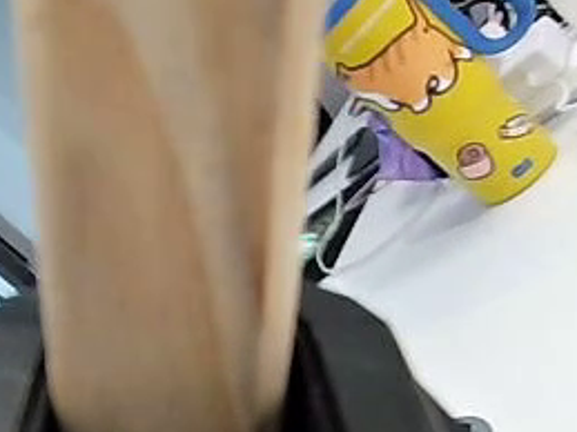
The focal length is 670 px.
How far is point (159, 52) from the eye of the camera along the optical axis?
0.057 meters

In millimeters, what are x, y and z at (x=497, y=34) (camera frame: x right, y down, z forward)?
(155, -137, 575)

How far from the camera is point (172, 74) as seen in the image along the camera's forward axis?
0.188 feet

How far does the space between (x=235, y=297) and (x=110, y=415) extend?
0.68 inches

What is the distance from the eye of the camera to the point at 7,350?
6.5 centimetres

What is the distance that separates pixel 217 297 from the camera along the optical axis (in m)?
0.060

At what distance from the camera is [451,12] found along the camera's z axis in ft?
1.774

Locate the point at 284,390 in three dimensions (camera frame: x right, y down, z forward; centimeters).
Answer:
(0.0, 1.8, 6.8)

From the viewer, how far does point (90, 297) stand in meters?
0.059

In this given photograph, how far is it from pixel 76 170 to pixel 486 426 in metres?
0.347

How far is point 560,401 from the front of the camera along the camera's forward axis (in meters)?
0.348

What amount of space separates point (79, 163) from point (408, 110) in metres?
0.519

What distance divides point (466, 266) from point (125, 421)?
494mm

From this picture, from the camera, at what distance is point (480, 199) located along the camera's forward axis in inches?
23.40

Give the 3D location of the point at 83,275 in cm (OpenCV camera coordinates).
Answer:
(-1.8, 0.5, 5.9)

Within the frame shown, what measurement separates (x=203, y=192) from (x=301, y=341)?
0.023 meters

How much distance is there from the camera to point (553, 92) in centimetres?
62.0
